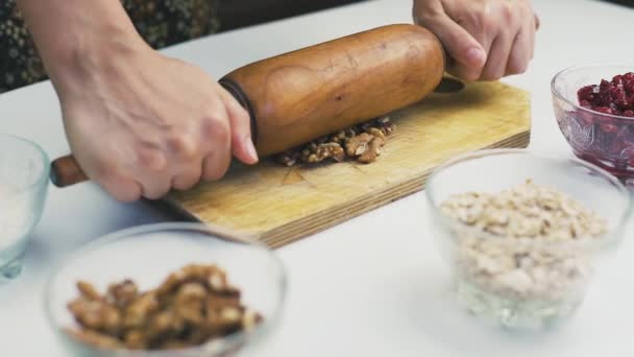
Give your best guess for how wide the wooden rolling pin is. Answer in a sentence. Edge to edge, the wooden rolling pin spans 6.1 cm.
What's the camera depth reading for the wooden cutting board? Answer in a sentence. The wooden cutting board has a depth from the camera of 74.8 cm.
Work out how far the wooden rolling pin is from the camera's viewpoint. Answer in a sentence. The range from the camera to the wooden rolling pin is 77.0 cm.
